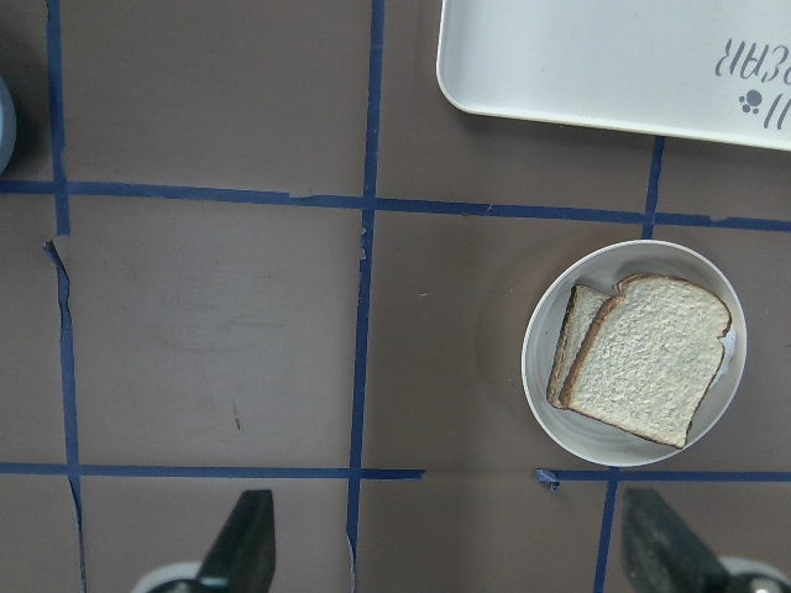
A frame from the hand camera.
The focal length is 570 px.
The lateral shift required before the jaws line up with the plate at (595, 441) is 16 cm right.
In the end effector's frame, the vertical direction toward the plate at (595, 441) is down.
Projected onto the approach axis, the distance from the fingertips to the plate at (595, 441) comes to 34 cm.
